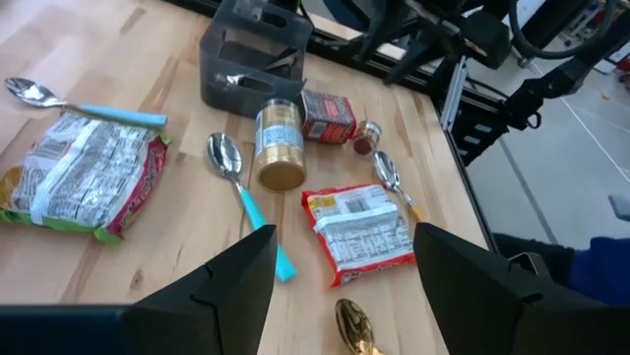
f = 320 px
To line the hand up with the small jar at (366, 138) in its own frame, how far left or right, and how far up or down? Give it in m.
0.061 right, 0.048 down

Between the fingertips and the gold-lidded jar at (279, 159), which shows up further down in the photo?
the fingertips

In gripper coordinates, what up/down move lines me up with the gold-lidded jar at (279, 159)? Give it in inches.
1.7 down

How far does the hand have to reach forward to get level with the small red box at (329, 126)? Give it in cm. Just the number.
35.6

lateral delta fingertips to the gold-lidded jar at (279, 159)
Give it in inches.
2.1 left

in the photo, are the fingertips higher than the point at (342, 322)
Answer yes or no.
yes

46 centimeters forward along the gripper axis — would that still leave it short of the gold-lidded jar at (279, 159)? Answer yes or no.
no

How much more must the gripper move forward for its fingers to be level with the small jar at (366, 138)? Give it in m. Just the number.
0.370

